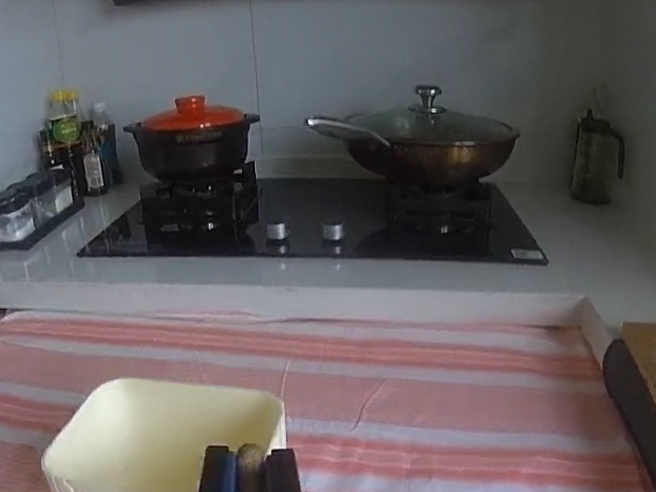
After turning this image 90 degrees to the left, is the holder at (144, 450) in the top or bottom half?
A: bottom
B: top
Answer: A
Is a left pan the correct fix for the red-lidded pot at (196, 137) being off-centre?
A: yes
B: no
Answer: A
